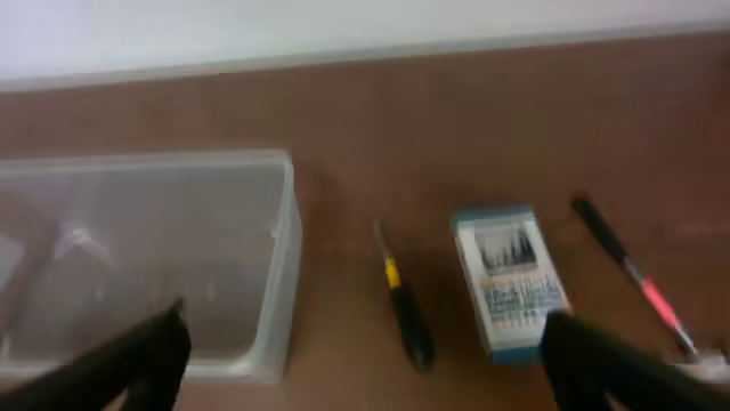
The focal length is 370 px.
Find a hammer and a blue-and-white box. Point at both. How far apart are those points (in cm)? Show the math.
Hammer: pixel (656, 300), depth ~ 32.5 cm
Blue-and-white box: pixel (508, 280), depth ~ 32.4 cm
Difference in the image plane ~ 13.4 cm
Depth difference = 32.5 - 32.4 = 0.1 cm
Straight-line distance = sqrt(difference in the image plane**2 + depth difference**2) = sqrt(13.4**2 + 0.1**2) = 13.4 cm
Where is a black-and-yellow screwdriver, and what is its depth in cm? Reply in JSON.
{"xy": [402, 308], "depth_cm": 33.4}
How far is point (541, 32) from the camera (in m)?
0.541
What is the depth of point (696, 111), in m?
0.441
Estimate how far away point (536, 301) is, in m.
0.311
